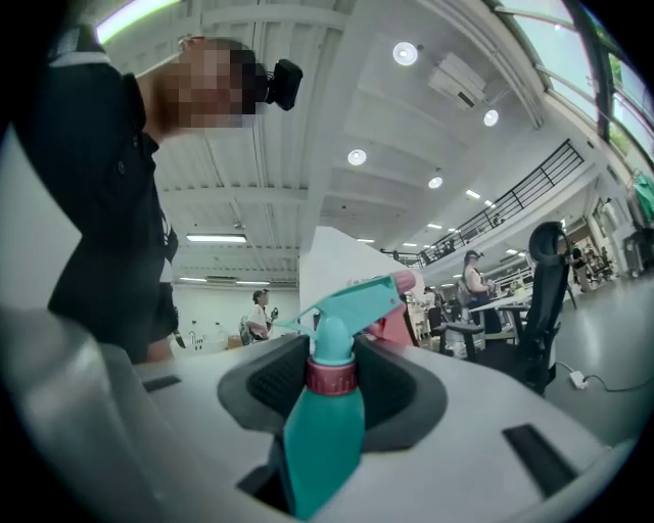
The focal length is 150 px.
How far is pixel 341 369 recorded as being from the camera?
91 mm

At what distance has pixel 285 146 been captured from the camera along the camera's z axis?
1.440 m

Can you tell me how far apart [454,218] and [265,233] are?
21.897ft

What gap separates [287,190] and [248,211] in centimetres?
88.0

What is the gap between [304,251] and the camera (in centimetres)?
358.3

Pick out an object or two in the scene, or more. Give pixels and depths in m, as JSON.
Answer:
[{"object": "dark-pink collar", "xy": [330, 376], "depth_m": 0.088}]

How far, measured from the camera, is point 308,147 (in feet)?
4.877

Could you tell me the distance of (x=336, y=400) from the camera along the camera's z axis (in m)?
0.082

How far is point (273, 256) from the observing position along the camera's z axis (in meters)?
3.794

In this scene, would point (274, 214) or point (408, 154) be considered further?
point (408, 154)

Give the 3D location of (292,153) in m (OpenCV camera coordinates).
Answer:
(-0.459, -1.228, 1.537)

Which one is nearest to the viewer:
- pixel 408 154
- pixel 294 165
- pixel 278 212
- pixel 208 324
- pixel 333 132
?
pixel 333 132

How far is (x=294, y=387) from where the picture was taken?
80 mm

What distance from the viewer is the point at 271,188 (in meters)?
1.958

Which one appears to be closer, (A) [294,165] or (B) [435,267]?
(A) [294,165]

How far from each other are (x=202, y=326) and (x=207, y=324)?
0.800 ft

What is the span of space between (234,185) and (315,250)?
2.364m

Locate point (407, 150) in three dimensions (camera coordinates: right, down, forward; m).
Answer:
(2.247, -3.326, 3.822)
